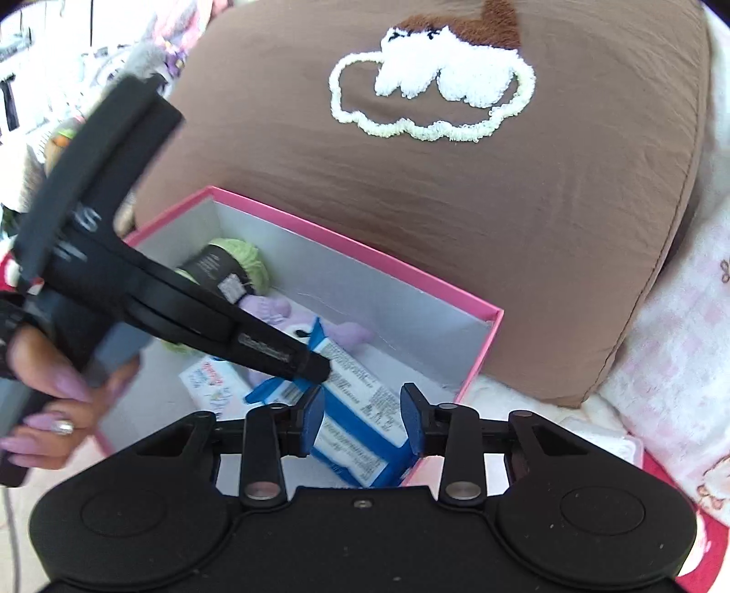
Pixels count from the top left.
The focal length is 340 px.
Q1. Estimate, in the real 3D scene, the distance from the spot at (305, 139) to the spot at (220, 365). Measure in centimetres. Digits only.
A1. 19.7

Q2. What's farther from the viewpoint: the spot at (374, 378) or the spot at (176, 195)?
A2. spot at (176, 195)

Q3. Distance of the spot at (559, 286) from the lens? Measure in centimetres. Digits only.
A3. 18.8

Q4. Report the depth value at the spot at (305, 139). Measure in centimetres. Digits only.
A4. 24.2

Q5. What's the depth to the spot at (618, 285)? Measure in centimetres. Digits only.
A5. 17.1

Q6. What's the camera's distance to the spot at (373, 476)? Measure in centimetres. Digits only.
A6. 21.0

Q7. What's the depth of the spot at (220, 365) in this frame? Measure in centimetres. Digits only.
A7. 26.4

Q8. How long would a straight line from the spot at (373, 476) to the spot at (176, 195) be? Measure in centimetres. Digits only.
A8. 36.2

